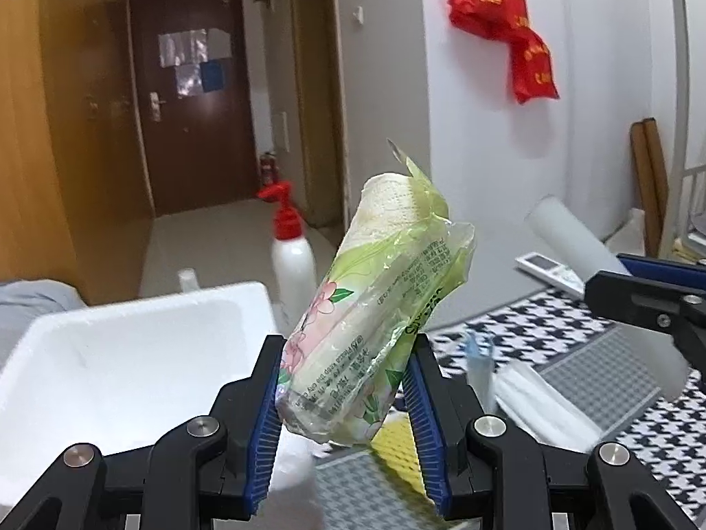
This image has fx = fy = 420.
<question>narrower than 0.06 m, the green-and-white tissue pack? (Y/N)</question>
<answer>Y</answer>
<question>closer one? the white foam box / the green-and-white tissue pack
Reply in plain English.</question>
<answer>The green-and-white tissue pack is nearer the lens.</answer>
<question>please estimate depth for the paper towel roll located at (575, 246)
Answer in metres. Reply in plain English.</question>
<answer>Its depth is about 0.164 m.</answer>
